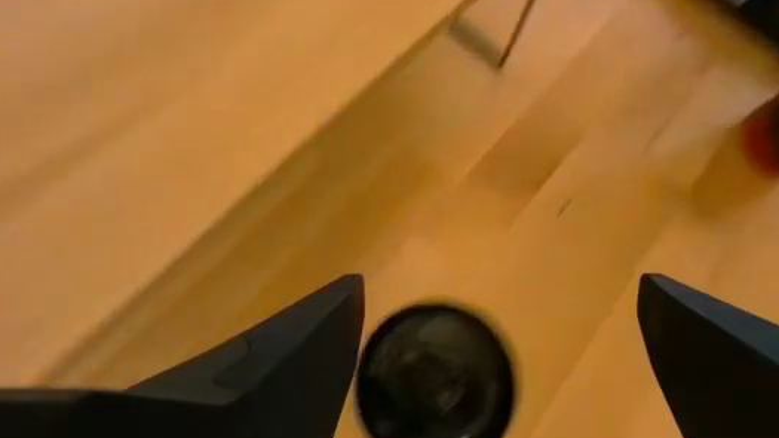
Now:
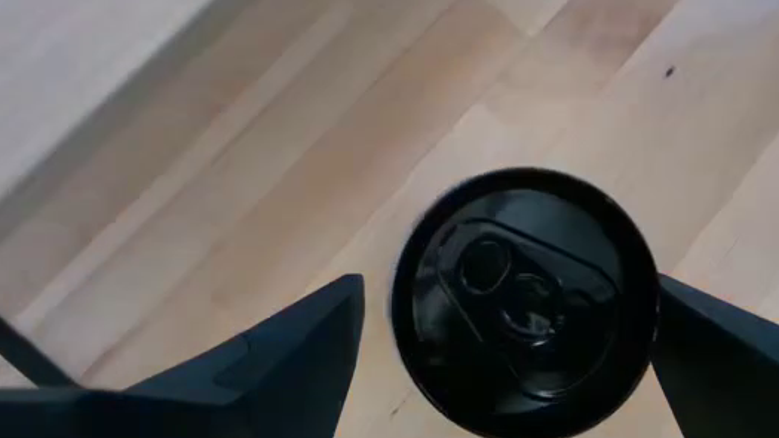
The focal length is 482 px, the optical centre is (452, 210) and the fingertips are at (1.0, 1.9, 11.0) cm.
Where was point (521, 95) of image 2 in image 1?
[450, 227]
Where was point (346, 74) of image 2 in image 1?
[311, 213]
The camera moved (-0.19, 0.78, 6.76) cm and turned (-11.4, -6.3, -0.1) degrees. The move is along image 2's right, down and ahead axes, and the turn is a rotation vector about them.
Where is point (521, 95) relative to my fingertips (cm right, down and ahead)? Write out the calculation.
In image 1: (450, 227)
Lens distortion: small
With the camera's turn undone = (450, 227) rotated by (11.4, 6.3, 0.1) degrees = (504, 130)
Disparity in y = 130 − 95 = 35 px
Pixels from centre = 130 − 210 = -80 px
Depth = (focal length × move down − pixels from centre × move ahead) / disparity = (482 × 0.78 − (-80) × 6.76) / 35 = (375.96 − (-540.8)) / 35 = 916.76 / 35 = 26.2 cm
Right of the camera = (x − centre x) × depth / focal length = (521 − 452) × 26.2 / 482 = 3.8 cm
Down from the camera = (y − centre y) × depth / focal length = (95 − 210) × 26.2 / 482 = -6.3 cm
From the fingertips = (right, down, depth) − fingertips = (3.8, -6.3, 26.2) − (1.0, 1.9, 11.0) = (2.8, -8.2, 15.2) cm
Between the fingers? no
